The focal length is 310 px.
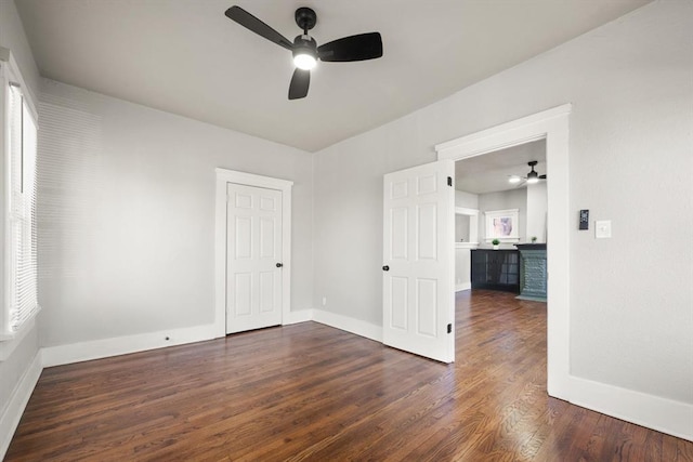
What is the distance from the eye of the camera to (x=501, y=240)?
855cm

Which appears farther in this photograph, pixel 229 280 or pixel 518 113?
pixel 229 280

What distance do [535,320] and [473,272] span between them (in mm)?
3760

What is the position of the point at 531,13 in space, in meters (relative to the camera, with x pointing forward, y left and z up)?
(2.14, -1.27, 1.50)

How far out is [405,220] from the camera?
3.61m

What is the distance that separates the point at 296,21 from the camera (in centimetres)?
219

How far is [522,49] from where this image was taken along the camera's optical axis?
253 centimetres

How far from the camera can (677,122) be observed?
200 cm

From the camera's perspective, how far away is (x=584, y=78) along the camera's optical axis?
238 cm

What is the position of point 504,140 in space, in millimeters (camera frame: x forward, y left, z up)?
(2846, -1441, 832)

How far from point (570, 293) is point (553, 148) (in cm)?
115

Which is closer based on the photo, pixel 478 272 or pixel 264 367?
pixel 264 367

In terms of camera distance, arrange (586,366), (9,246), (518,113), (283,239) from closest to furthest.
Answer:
(9,246)
(586,366)
(518,113)
(283,239)

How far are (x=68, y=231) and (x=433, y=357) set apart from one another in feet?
13.0

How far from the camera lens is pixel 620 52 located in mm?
2217

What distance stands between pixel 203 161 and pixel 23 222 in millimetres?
1983

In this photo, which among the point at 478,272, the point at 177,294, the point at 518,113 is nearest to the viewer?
the point at 518,113

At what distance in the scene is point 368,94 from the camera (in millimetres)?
3268

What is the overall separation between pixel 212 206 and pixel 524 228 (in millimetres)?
7662

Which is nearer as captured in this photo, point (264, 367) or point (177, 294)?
point (264, 367)

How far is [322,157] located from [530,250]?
17.1 ft

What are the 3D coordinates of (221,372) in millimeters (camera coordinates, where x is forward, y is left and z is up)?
(2973, 1195, -1355)

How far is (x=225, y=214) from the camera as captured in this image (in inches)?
166
